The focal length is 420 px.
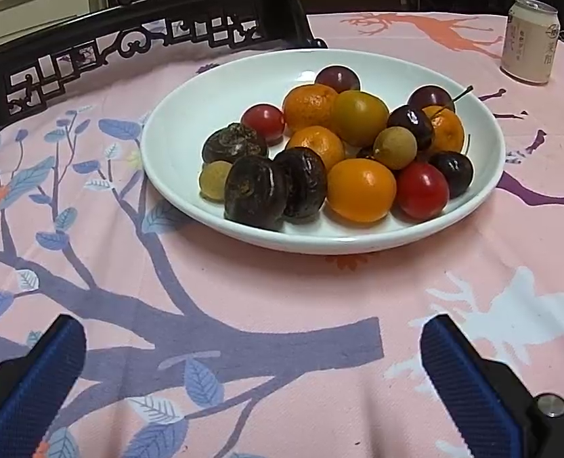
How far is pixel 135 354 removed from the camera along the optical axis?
189mm

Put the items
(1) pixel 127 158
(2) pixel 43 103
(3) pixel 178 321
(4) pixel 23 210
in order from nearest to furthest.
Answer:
1. (3) pixel 178 321
2. (4) pixel 23 210
3. (1) pixel 127 158
4. (2) pixel 43 103

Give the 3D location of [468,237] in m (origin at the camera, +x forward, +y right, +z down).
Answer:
(0.236, 0.114, 0.006)

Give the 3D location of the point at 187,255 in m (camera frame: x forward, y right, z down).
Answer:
(0.235, -0.054, 0.015)

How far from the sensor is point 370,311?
0.205 meters

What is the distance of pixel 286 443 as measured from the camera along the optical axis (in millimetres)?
159

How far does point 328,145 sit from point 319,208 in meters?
0.039

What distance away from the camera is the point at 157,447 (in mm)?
155

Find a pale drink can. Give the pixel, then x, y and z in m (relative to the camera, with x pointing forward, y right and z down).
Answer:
(531,39), at (0.362, 0.279, -0.199)

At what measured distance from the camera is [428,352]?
113 mm

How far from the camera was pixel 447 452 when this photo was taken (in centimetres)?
15.0

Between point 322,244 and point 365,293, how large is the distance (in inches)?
1.65

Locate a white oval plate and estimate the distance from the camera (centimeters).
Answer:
[183, 122], 31.0 centimeters

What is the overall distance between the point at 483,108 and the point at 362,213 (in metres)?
0.149

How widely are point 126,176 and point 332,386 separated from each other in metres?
0.208

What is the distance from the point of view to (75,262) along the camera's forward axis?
23.4cm

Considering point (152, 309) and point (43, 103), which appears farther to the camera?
point (43, 103)

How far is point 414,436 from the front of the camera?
6.17 inches

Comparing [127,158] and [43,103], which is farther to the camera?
[43,103]
